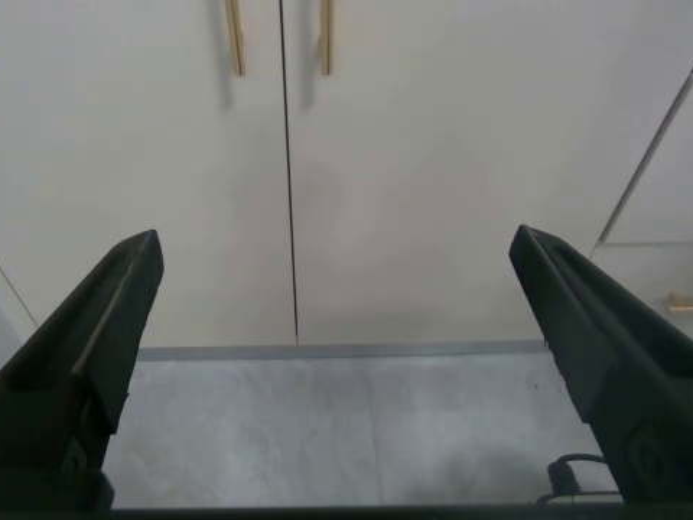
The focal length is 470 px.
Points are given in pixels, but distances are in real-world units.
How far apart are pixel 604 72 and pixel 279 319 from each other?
0.486 m

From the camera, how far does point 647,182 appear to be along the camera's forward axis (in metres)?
0.577

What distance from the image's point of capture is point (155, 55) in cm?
41.8

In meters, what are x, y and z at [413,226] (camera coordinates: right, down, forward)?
(0.080, -0.041, 0.588)

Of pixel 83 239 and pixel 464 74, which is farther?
pixel 83 239

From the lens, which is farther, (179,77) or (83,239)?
(83,239)

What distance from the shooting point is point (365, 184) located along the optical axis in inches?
21.16

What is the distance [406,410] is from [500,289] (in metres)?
0.262

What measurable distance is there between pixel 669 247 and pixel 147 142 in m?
0.664

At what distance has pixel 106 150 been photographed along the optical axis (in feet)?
1.574

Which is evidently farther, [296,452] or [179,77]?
[296,452]

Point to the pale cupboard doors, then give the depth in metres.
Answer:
(276,159), 0.504 metres

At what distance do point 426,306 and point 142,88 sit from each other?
466 mm

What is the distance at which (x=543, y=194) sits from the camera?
0.573 meters

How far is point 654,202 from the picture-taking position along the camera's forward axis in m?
0.600

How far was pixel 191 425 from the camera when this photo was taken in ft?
2.441

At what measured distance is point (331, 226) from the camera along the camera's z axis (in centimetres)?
57.5

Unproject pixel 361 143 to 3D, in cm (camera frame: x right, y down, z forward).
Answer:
(1.4, -12.2, 50.1)
